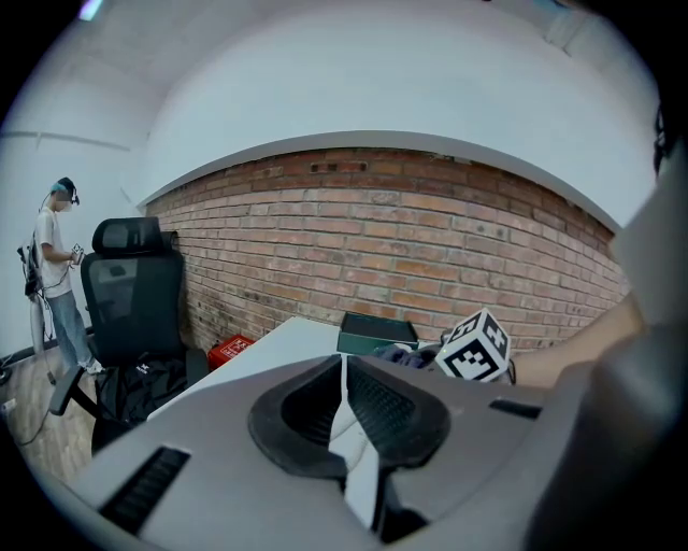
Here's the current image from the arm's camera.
distance camera the point at <460, 230>
Answer in cm. Answer: 49 cm
distance camera the point at <421, 278>
Answer in cm. Answer: 54 cm
distance camera the point at <362, 418>
Answer in cm. Answer: 8 cm
